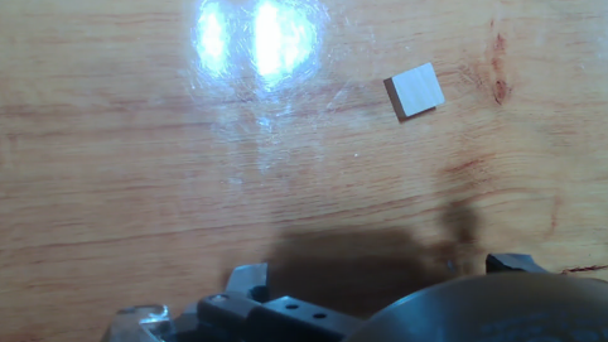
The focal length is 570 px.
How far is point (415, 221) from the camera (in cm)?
42.8
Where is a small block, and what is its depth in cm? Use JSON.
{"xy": [415, 83], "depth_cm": 39.9}
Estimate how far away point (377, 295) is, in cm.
42.9
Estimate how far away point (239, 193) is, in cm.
42.8
